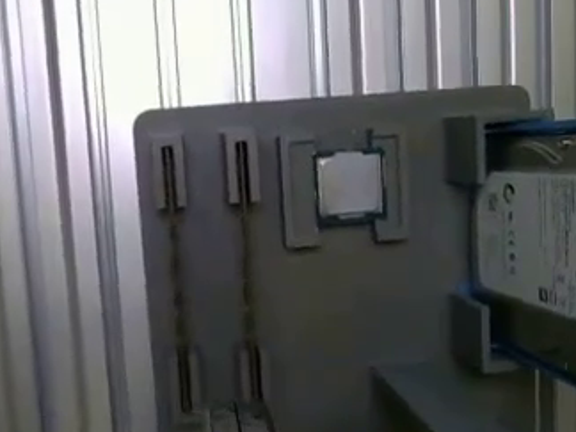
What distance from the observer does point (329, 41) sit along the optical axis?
371 mm

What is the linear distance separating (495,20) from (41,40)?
23.4 centimetres

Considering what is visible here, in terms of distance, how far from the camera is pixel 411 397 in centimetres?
33.8

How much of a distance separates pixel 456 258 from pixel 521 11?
0.437 ft

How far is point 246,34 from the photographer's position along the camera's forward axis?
36.3 centimetres

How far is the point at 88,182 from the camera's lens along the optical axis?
0.354 metres

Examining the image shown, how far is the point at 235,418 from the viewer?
6.26 inches

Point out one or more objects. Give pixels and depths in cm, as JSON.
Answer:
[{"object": "square silver processor chip", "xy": [351, 182], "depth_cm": 36.0}, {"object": "ram", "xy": [176, 271], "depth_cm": 35.9}, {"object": "flat grey plastic holder", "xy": [360, 317], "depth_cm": 37.9}]

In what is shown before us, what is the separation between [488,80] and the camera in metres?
0.388

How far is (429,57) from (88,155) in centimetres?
18.4

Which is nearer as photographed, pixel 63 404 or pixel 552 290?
pixel 552 290

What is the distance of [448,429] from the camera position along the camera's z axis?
0.946ft

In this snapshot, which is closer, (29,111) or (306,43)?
(29,111)

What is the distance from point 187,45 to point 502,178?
166mm

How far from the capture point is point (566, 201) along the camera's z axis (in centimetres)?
29.9

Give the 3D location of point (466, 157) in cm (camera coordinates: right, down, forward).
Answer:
(8.4, -2.8, 35.5)

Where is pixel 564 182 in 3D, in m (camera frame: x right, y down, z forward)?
(0.109, -0.013, 0.298)

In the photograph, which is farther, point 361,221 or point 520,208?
point 361,221
